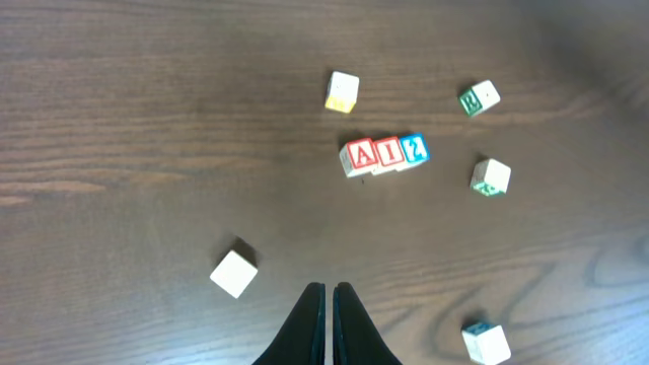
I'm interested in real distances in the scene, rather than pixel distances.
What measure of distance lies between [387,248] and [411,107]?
17.6cm

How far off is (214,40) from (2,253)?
11.22 inches

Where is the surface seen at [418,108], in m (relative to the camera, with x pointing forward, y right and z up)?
(0.410, 0.113, 0.092)

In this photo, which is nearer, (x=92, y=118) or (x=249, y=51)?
(x=92, y=118)

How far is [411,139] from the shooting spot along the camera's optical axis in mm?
361

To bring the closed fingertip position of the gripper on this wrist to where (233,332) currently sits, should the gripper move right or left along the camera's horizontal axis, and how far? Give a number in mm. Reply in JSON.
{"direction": "left", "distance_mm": 86}

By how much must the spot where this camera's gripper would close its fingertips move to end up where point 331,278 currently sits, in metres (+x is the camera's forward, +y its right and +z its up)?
(0.243, 0.005, -0.064)

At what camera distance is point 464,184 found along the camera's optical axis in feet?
1.309

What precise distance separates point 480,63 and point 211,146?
0.371 metres

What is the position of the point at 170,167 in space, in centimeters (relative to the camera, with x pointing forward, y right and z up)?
(32.8, -15.7, 1.5)

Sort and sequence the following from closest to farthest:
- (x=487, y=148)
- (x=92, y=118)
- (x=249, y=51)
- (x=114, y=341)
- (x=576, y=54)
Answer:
(x=114, y=341) → (x=92, y=118) → (x=249, y=51) → (x=487, y=148) → (x=576, y=54)

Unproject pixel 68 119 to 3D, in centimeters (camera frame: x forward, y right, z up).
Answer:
(31.8, -25.3, 6.2)

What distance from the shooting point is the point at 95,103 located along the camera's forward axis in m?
0.327

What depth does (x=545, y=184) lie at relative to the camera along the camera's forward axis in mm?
426

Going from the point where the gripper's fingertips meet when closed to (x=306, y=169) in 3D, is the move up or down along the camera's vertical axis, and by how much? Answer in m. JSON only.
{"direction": "up", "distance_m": 0.048}

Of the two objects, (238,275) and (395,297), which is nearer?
(238,275)

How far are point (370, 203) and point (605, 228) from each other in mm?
329

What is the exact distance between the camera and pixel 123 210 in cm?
31.0

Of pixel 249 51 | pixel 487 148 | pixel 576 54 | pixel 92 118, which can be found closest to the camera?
pixel 92 118

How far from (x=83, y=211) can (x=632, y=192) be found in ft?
2.198

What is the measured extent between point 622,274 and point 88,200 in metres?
0.621

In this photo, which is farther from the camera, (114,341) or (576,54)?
(576,54)

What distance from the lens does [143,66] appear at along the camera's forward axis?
1.138ft

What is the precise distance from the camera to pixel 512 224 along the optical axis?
0.401 metres

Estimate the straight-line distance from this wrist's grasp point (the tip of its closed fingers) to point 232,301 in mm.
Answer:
247

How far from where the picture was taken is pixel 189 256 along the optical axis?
1.027 ft

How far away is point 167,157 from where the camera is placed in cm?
33.0
